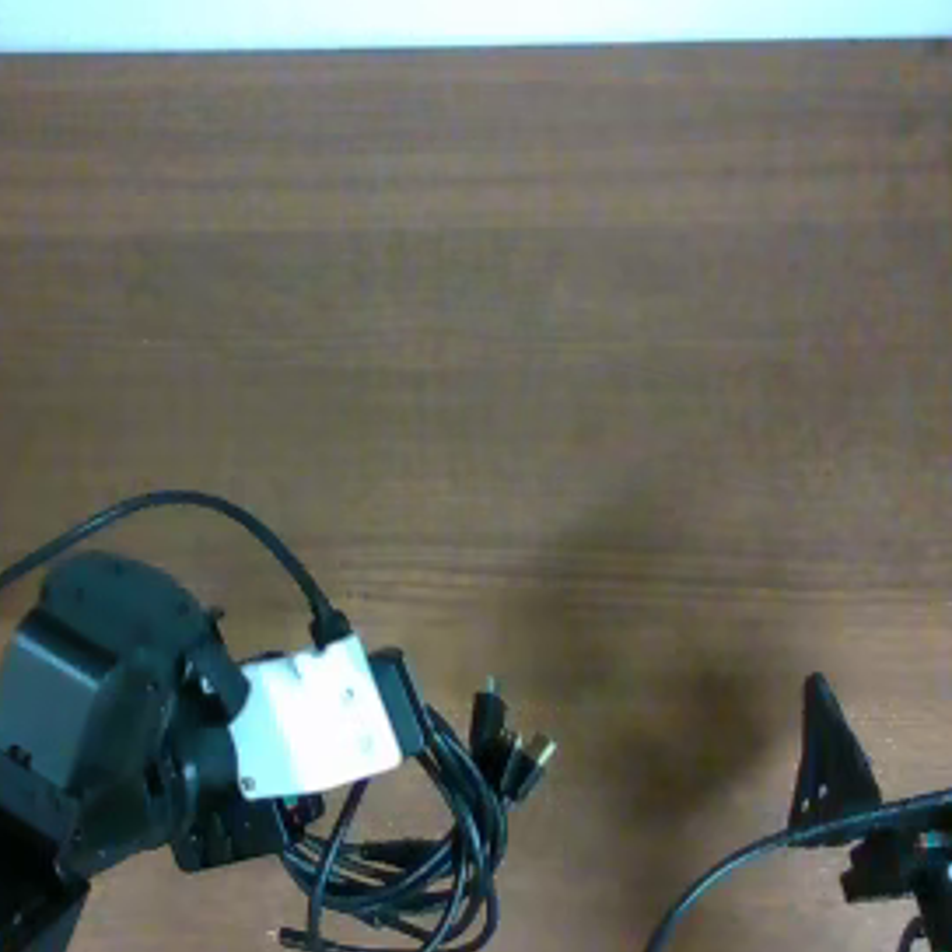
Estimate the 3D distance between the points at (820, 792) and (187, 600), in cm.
34.8
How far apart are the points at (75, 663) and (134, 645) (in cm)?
2.2
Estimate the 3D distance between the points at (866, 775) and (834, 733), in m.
0.03
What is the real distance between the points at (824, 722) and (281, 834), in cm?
26.8
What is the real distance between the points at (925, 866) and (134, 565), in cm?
37.6
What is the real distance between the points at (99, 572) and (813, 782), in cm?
37.3
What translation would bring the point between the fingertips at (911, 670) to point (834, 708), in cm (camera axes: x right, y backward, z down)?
-4.7, 3.4, 1.5
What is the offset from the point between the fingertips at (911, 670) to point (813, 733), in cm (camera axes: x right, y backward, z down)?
-5.1, 1.6, 2.8
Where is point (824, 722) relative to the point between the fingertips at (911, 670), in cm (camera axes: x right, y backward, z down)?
-5.0, 2.8, 2.2
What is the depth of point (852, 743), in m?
0.71
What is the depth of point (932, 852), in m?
0.68
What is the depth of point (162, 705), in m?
0.54
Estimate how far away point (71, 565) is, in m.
0.54
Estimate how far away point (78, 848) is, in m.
0.56
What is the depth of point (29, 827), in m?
0.53
